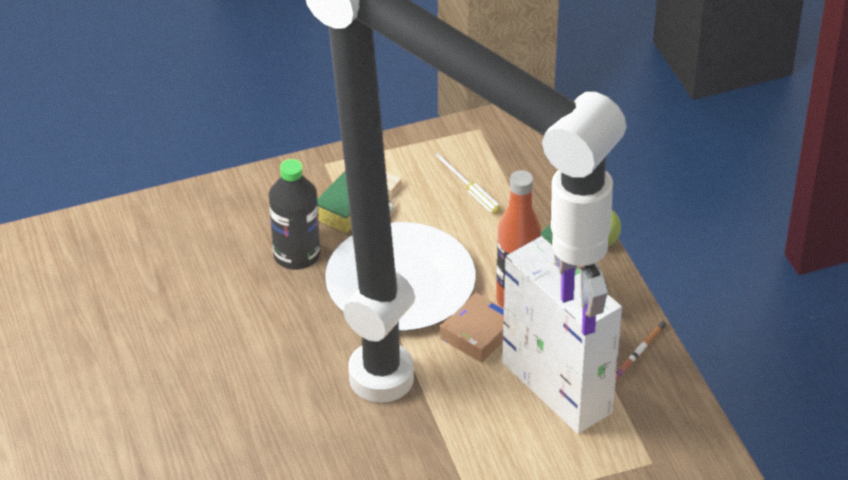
> will need to grip the box at pixel (475, 327), how wide is it
Measure in metres. Digits only.
0.08
> will need to grip the bottle at pixel (294, 218), how wide is it
Measure in metres. Digits only.
0.07
> If you measured straight from the box at pixel (475, 327) to the bottle at pixel (294, 218) with a ruler, what would you get, in metres? Digits only.
0.30
> What's the camera's distance to the bottle at pixel (294, 218), in metres? Digits only.
3.03
